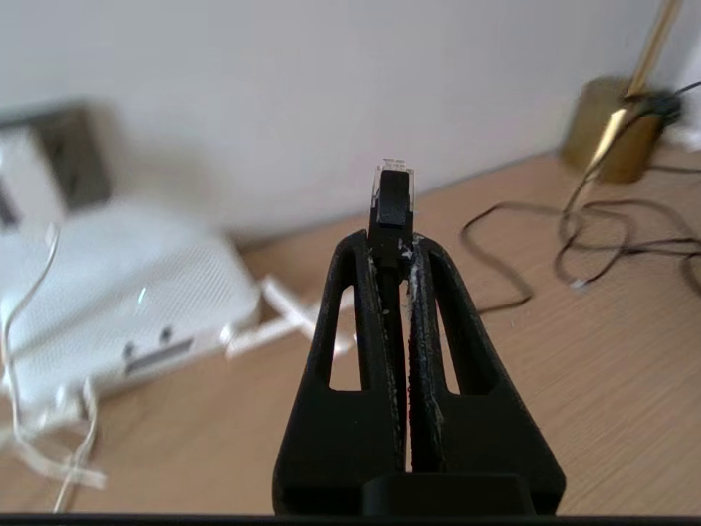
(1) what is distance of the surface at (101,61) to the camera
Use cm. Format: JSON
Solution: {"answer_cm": 36.4}
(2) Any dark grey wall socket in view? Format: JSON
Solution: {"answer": true}
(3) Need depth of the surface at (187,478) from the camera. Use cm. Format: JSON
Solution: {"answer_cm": 36.9}
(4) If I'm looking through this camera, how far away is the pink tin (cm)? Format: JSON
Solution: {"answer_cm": null}
